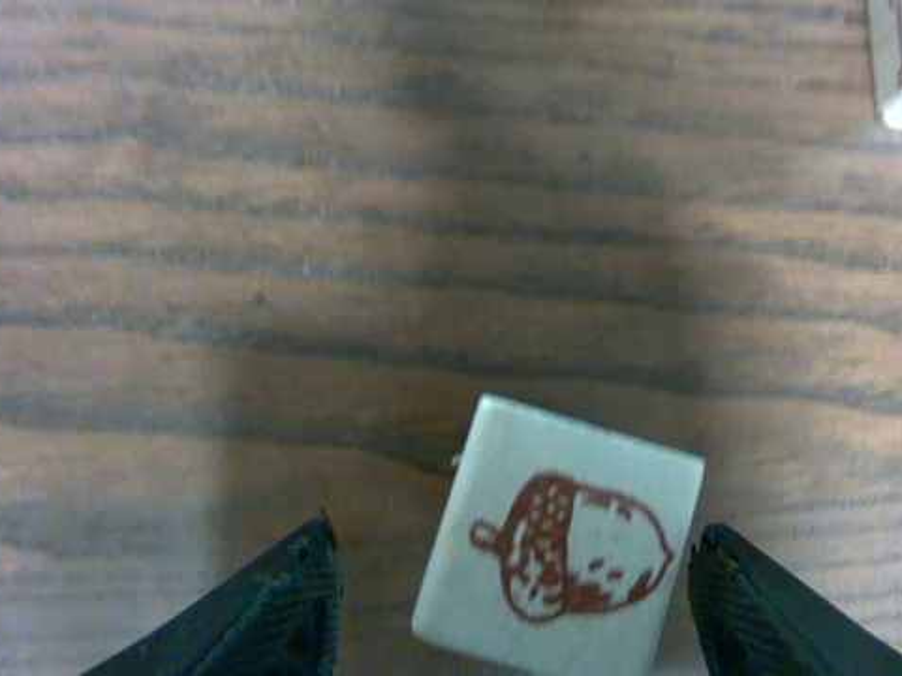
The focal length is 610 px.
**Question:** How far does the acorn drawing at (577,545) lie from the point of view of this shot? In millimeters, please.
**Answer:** 77

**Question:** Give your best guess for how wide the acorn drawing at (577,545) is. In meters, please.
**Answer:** 0.020

